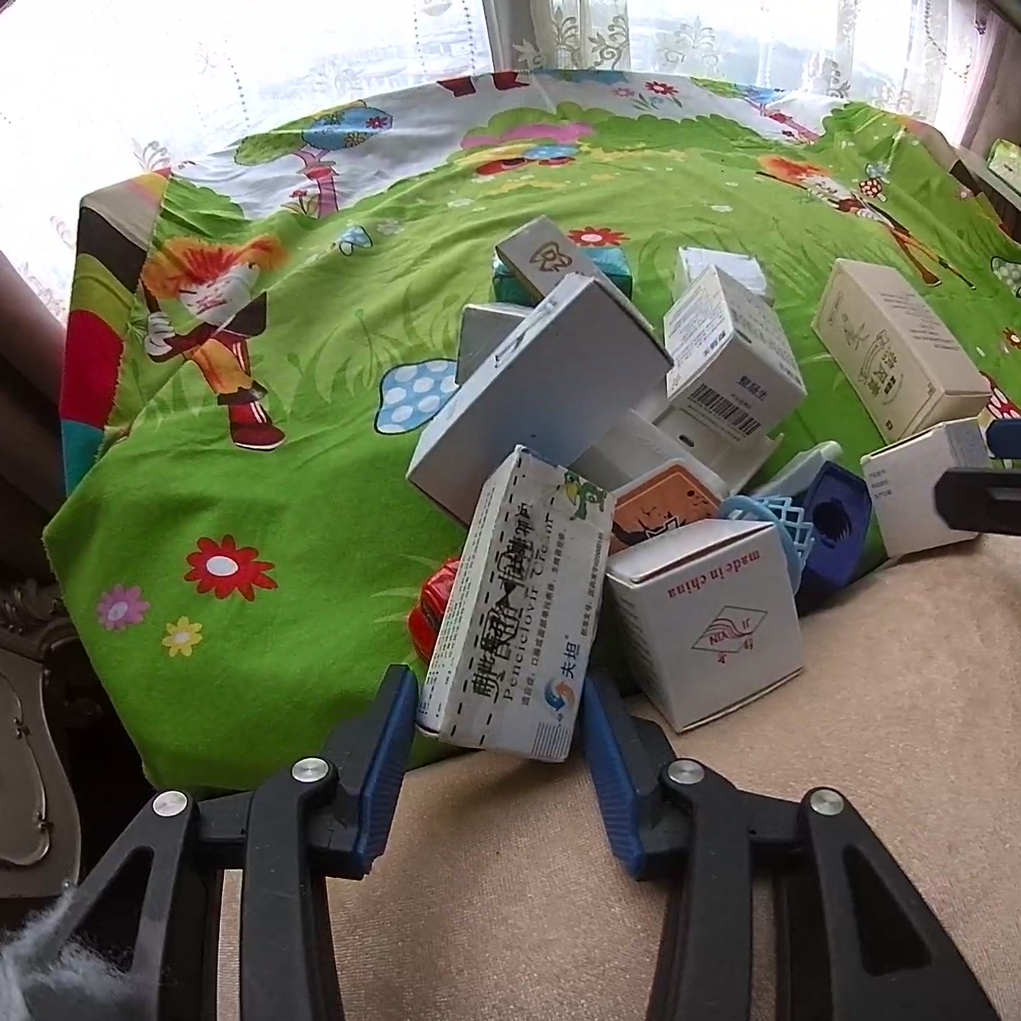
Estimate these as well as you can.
The width of the box at pixel <518, 629> is 1.4 inches.
The distance of the beige cushion at pixel <465, 897> from the white carton at pixel <580, 360> is about 5.4 inches.
The depth of the beige cushion is 3.4 inches.
The range from the camera to the white carton at pixel <580, 360> is 5.0 inches.
